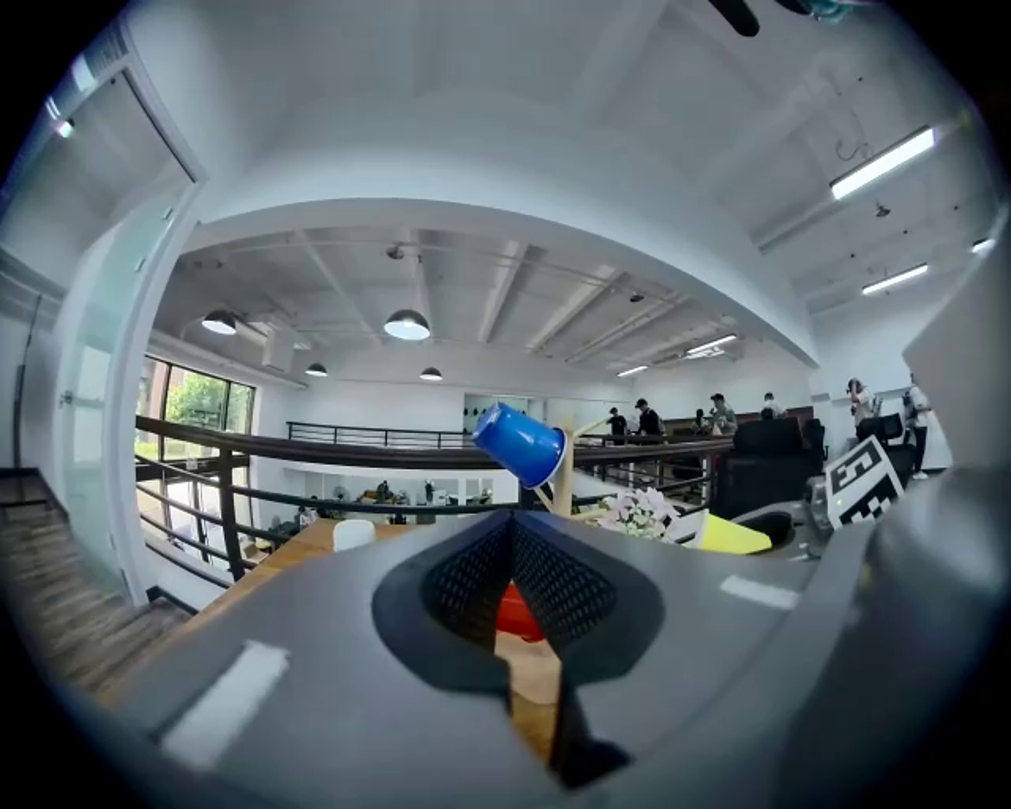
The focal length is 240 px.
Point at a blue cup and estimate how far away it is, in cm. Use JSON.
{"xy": [520, 443], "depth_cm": 21.4}
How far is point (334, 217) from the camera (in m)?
0.916
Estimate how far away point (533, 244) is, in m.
1.253
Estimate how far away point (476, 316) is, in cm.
535.1
